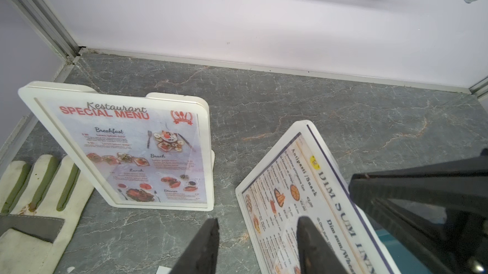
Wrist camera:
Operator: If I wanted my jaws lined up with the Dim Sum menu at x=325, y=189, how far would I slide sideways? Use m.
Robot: Best guess: 0.063 m right.
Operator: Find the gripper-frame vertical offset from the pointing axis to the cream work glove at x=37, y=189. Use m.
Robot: Move the gripper 0.138 m down.
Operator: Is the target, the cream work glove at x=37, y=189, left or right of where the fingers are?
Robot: From what I can see, left.
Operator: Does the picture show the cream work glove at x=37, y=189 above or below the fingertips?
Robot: In the picture, the cream work glove at x=37, y=189 is above the fingertips.
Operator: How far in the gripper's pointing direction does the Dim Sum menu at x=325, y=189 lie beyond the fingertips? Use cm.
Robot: 5.9 cm or so.
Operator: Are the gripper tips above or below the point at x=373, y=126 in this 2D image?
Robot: In the 2D image, the gripper tips are below the point at x=373, y=126.
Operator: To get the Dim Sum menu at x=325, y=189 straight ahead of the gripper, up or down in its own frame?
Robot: Shift down.
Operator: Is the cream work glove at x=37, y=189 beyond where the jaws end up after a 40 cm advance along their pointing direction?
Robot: no
